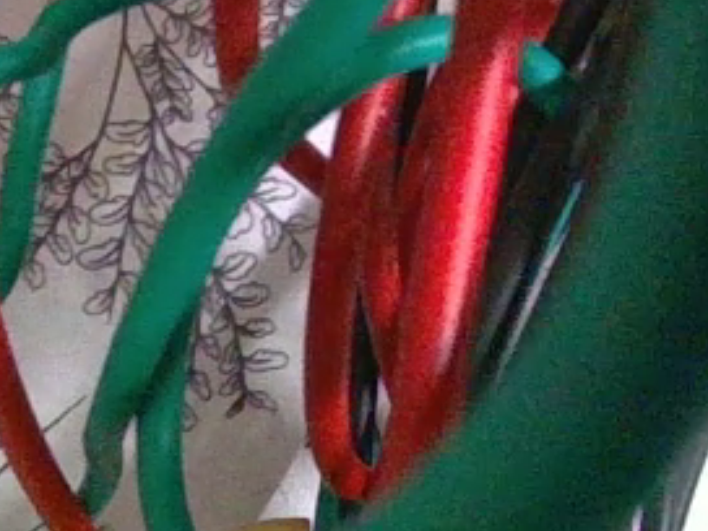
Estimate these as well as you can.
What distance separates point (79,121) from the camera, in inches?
4.4 inches, roughly.
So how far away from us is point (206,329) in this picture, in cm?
I'd say 11.2 centimetres.
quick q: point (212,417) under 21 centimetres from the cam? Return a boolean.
True
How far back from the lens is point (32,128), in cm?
Roughly 10.5 centimetres.
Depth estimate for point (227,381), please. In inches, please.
Point (227,381) sits about 4.4 inches away.
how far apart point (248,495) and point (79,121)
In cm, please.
roughly 4.5 centimetres
